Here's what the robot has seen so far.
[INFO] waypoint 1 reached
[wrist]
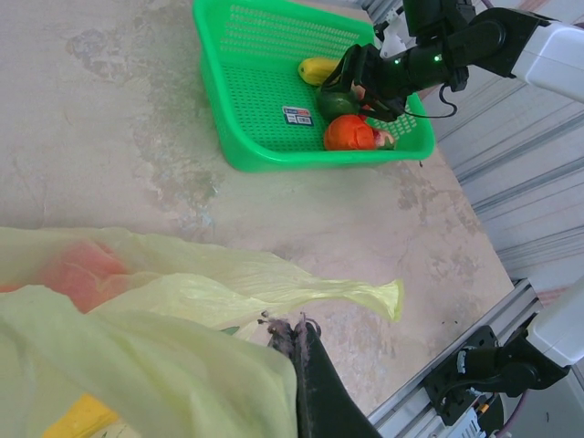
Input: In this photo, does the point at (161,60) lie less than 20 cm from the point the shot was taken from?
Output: No.
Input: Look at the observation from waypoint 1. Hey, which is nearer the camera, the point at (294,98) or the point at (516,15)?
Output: The point at (516,15).
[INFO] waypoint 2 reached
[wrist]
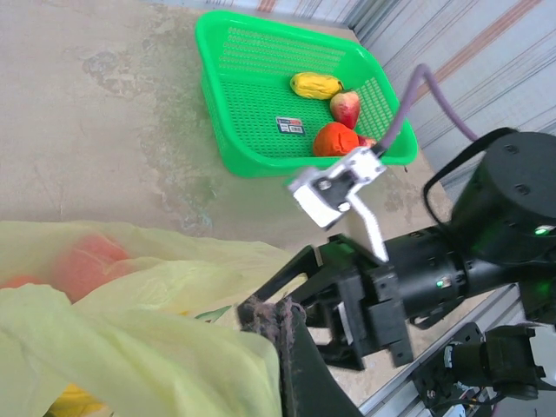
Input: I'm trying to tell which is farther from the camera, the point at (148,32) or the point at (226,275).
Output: The point at (148,32).
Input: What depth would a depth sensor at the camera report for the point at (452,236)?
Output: 22.8 cm.
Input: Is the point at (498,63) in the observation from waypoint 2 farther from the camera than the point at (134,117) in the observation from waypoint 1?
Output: Yes.
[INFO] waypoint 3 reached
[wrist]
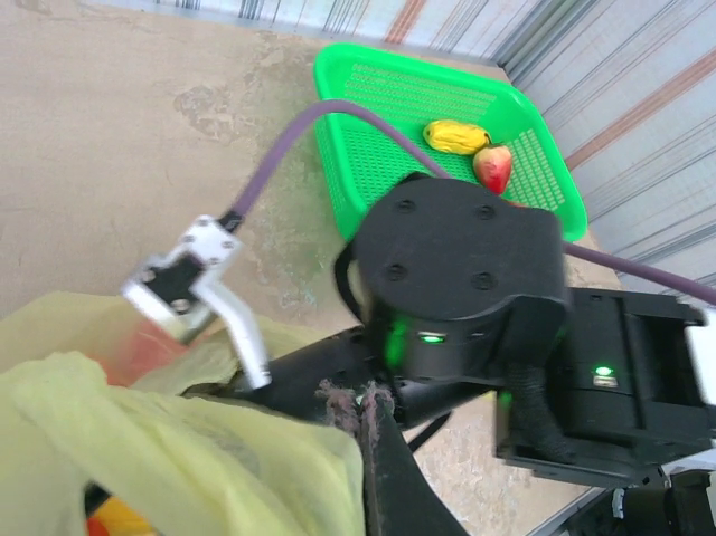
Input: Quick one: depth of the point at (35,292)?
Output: 35.2 cm.
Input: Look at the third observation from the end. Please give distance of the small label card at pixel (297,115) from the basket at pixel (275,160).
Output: 20.6 cm.
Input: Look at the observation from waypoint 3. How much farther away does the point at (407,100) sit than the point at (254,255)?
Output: 14.6 cm.
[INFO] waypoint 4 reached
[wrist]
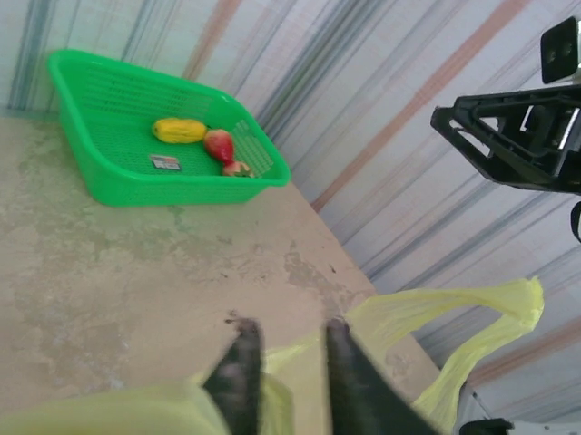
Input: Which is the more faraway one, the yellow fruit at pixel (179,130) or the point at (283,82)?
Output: The point at (283,82).
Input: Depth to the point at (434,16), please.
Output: 71.8 cm.
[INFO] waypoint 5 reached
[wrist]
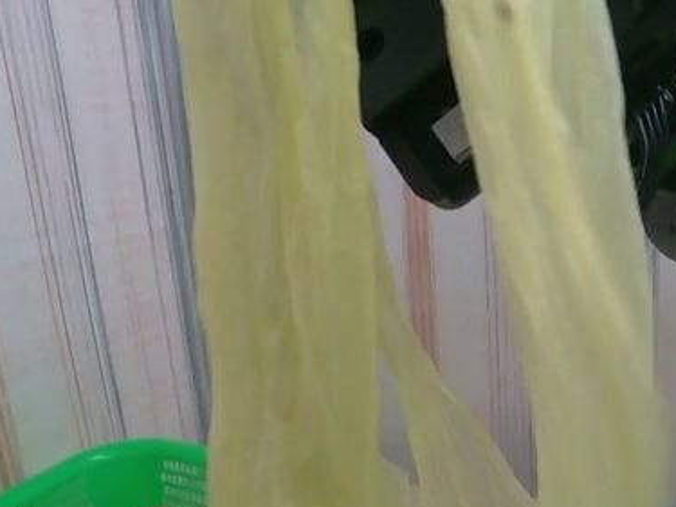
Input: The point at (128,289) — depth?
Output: 75.1 cm.
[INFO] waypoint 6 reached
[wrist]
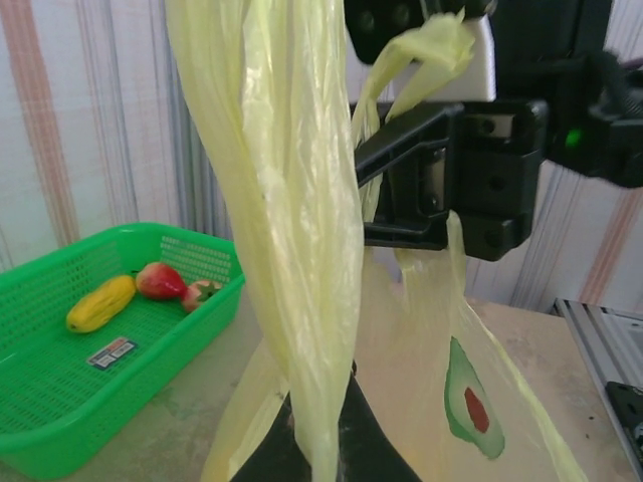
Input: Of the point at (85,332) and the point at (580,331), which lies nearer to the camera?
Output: The point at (85,332).
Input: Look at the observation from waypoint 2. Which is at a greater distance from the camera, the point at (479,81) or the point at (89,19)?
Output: The point at (479,81).
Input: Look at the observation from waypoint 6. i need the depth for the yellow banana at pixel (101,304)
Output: 53.2 cm.
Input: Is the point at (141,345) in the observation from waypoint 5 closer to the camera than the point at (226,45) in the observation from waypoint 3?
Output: No.
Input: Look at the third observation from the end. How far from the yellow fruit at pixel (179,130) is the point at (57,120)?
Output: 19.1 cm.
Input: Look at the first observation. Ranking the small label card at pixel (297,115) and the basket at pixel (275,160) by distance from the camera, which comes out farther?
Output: The small label card.
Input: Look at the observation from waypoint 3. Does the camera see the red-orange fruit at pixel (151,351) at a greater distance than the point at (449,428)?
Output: No.
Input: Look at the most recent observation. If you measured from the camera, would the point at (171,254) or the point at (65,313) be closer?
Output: The point at (65,313).
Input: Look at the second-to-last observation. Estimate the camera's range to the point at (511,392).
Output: 72.4 cm.
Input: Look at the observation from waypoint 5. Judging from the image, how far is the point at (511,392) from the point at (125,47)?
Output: 53.5 cm.
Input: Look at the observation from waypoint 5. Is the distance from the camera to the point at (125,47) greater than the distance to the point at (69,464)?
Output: Yes.
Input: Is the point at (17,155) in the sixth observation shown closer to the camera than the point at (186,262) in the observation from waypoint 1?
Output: No.
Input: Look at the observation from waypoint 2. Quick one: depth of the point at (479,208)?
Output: 19.1 cm.
